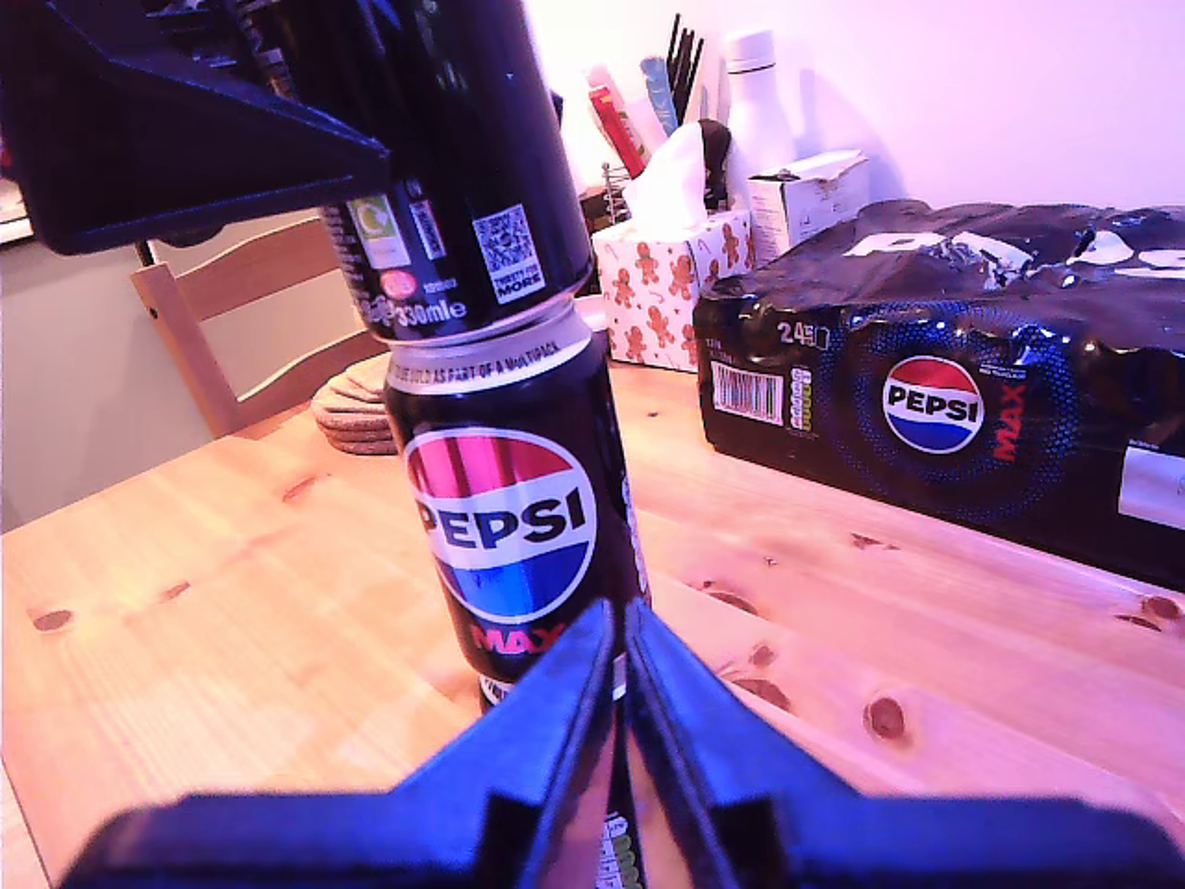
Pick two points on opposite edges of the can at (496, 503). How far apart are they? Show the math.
Physical size: about 6.1 cm
Endpoints: (424, 526), (624, 465)
Size in pixels = sqrt((624 - 424)^2 + (526 - 465)^2) = 209 px
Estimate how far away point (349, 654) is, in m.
0.487
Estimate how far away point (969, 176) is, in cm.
68.4
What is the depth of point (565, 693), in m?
0.098
